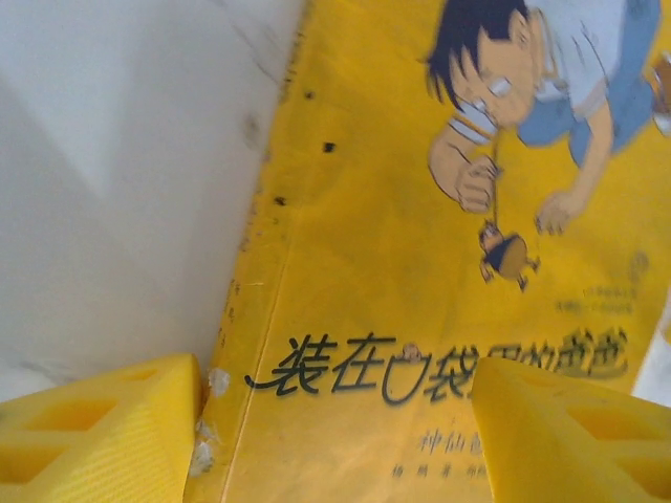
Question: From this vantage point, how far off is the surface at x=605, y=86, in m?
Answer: 0.116

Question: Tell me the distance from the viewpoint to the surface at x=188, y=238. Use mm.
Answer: 91

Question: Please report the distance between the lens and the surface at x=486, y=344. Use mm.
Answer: 115

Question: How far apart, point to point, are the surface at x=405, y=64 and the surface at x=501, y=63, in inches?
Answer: 1.1

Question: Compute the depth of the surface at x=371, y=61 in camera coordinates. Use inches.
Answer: 3.4

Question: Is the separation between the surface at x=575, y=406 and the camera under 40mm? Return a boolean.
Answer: False

